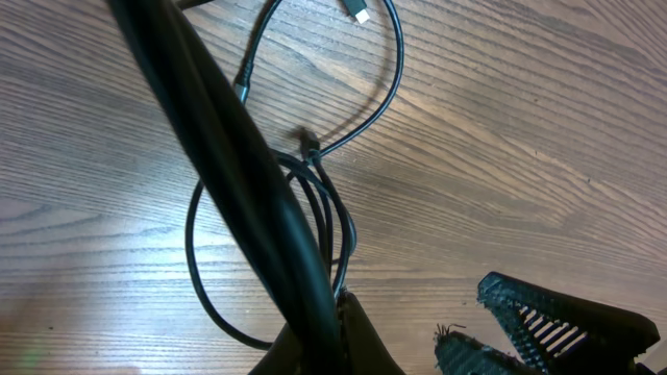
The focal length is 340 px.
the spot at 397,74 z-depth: 26 cm
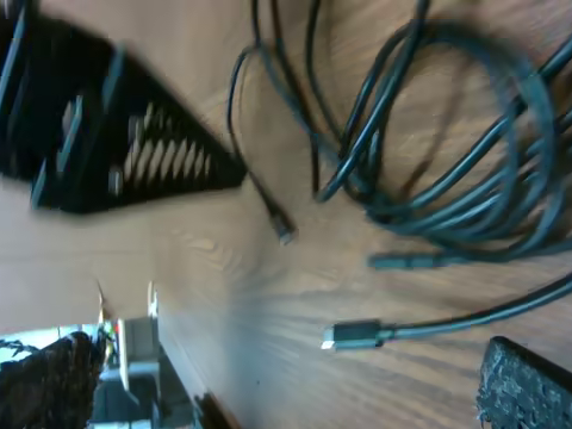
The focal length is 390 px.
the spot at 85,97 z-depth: 14 cm
